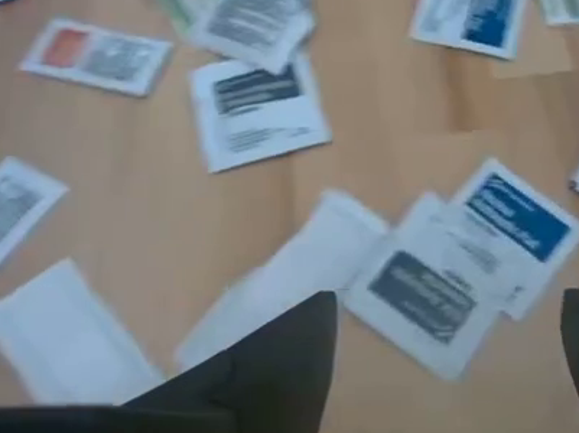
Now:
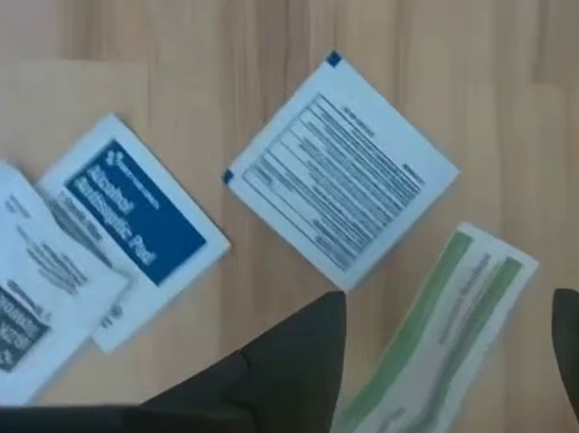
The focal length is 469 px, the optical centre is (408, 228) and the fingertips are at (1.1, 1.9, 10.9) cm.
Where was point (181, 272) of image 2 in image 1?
[558, 251]
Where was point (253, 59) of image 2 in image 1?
[568, 116]
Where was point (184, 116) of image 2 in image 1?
[534, 153]
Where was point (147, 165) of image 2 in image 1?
[518, 184]
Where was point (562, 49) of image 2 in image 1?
out of view
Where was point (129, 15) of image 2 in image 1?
[484, 103]
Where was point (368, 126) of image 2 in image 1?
out of view
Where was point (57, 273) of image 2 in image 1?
[474, 262]
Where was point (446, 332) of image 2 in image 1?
out of view
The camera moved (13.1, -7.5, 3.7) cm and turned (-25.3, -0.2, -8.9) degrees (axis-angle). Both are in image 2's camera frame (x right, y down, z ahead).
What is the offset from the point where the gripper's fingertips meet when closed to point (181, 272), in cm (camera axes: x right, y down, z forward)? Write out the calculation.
Match in image 1: (558, 251)
Lens distortion: small
Without the rotation = (558, 251) rotated by (25.3, 0.2, 8.9) degrees = (581, 61)
Disparity in x = 581 − 181 = 400 px
Pixels from centre = 581 − 408 = 173 px
Depth = (focal length × move right − pixels from centre × move ahead) ÷ disparity = (469 × 13.1 − 173 × 3.7) ÷ 400 = (6143.9 − 640.1) ÷ 400 = 5503.8 ÷ 400 = 13.8 cm
Right of the camera = (x − centre x) × depth ÷ focal length = (181 − 408) × 13.8 ÷ 469 = -6.7 cm
Down from the camera = (y − centre y) × depth ÷ focal length = (272 − 228) × 13.8 ÷ 469 = 1.3 cm
Offset = (right, down, depth) − fingertips = (-6.7, 1.3, 13.8) − (1.1, 1.9, 10.9) = (-7.8, -0.6, 2.9) cm
Is that point where the fingertips would close? no
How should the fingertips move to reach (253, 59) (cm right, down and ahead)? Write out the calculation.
Match in image 1: (568, 116)
Lens distortion: small
Without the rotation = (568, 116) rotated by (25.3, 0.2, 8.9) degrees = (644, -111)
Disparity in x = 644 − 253 = 391 px
Pixels from centre = 644 − 408 = 236 px
Depth = (focal length × move right − pixels from centre × move ahead) ÷ disparity = (469 × 13.1 − 236 × 3.7) ÷ 391 = (6143.9 − 873.2) ÷ 391 = 5270.7 ÷ 391 = 13.5 cm
Right of the camera = (x − centre x) × depth ÷ focal length = (253 − 408) × 13.5 ÷ 469 = -4.5 cm
Down from the camera = (y − centre y) × depth ÷ focal length = (59 − 228) × 13.5 ÷ 469 = -4.9 cm
Offset = (right, down, depth) − fingertips = (-4.5, -4.9, 13.5) − (1.1, 1.9, 10.9) = (-5.6, -6.8, 2.6) cm
Is that point where the fingertips would close? no
